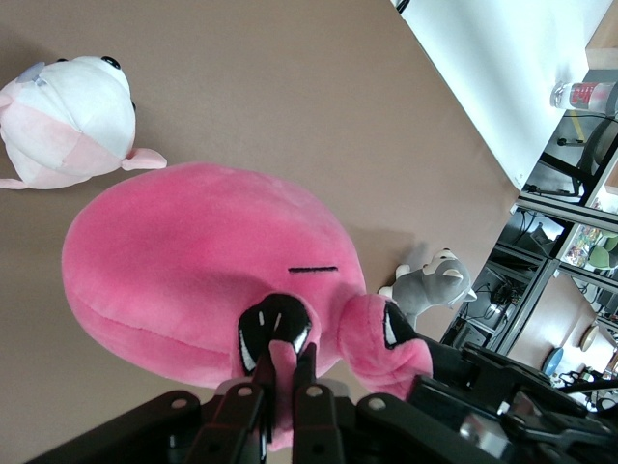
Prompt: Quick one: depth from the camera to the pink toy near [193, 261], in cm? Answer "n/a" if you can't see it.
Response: Roughly 19.0 cm

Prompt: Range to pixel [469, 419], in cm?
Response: Roughly 21.8 cm

